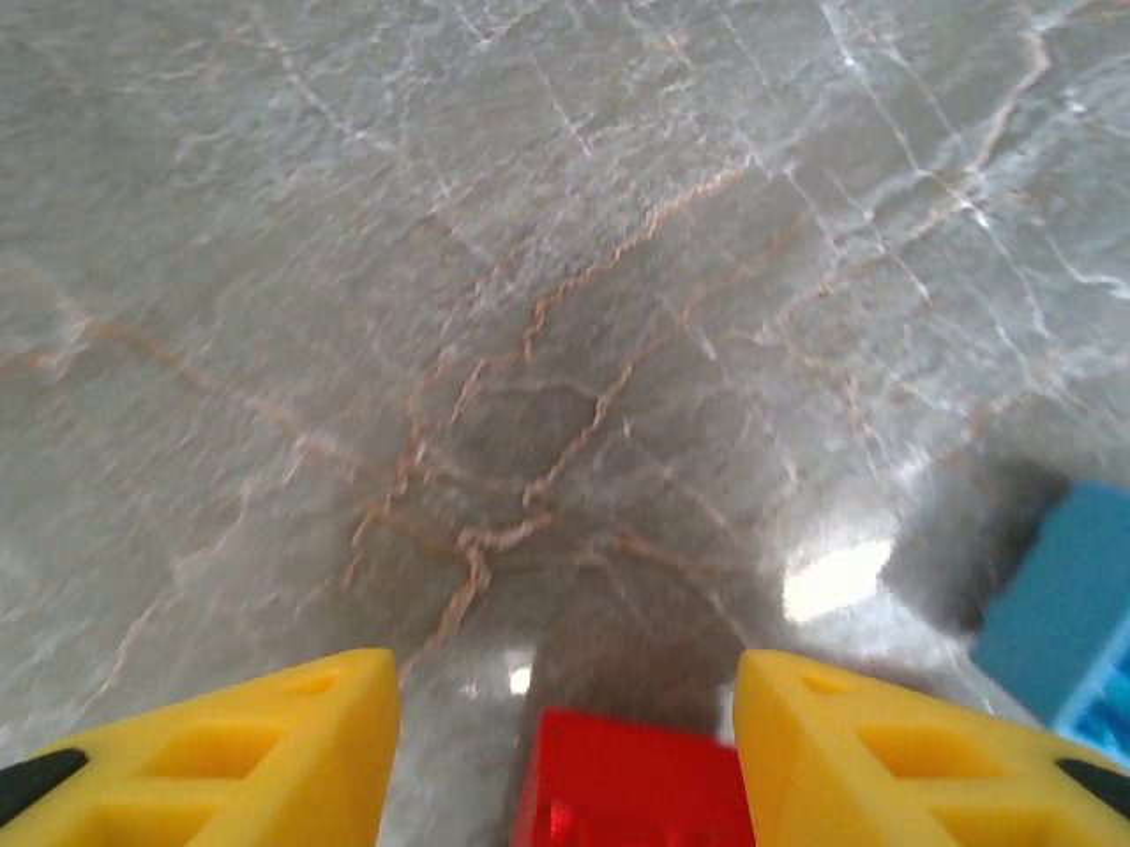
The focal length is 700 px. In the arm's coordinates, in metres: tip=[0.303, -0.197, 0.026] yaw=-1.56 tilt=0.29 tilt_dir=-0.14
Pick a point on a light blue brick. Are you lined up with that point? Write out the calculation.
Light blue brick: at (1069, 602)
Where the gripper would land: (561, 631)
Gap right in the image ≈ 0.067 m
Gap up in the image ≈ 0.009 m
Image right, in the arm's axes = (cos(yaw), sin(yaw)) = (cos(-1.56), sin(-1.56)) = (0.011, -1.000)
Image up, in the arm's axes = (-sin(yaw), cos(yaw)) = (1.000, 0.011)
Move = gap right · image right + gap up · image up = 0.067 · (0.011, -1.000) + 0.009 · (1.000, 0.011) = (0.010, -0.067) m
Target = tip + move = (0.303, -0.197) + (0.010, -0.067) = (0.313, -0.264) m
Distance to move = √(0.010² + (-0.067)²) = 0.068 m
Lined up (within 0.02 m)? 0.068 ≥ 0.02, so no
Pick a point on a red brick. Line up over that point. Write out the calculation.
Red brick: at (634, 784)
Where the gripper would land: (561, 631)
Gap right in the image ≈ 0.009 m
Gap up in the image ≈ -0.015 m
Image right, in the arm's axes = (cos(yaw), sin(yaw)) = (cos(-1.56), sin(-1.56)) = (0.011, -1.000)
Image up, in the arm's axes = (-sin(yaw), cos(yaw)) = (1.000, 0.011)
Move = gap right · image right + gap up · image up = 0.009 · (0.011, -1.000) + (-0.015) · (1.000, 0.011) = (-0.015, -0.009) m
Target = tip + move = (0.303, -0.197) + (-0.015, -0.009) = (0.288, -0.206) m
Distance to move = √((-0.015)² + (-0.009)²) = 0.017 m
Lined up before the move (within 0.02 m)? 0.017 < 0.02, so yes
